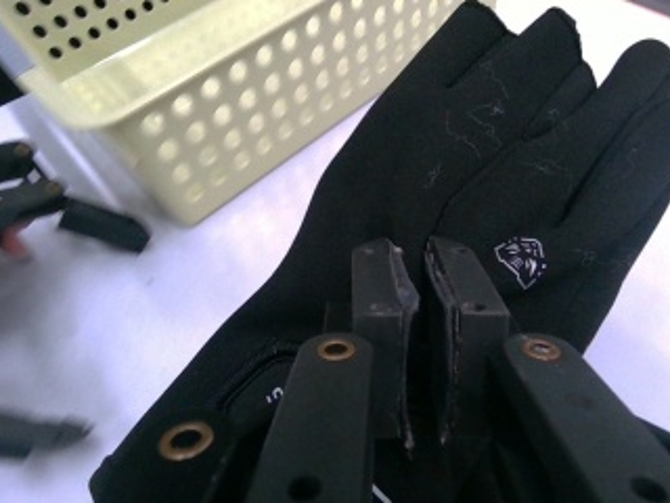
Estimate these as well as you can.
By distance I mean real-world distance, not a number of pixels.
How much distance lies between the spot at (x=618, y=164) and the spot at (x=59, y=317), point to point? 25.2 centimetres
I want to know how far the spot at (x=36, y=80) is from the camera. 22.2 centimetres
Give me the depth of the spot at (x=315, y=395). 6.2 centimetres
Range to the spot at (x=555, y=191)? 13.1 centimetres
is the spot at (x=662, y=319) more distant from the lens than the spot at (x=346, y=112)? no
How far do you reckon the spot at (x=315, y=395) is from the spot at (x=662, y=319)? 18.8 centimetres
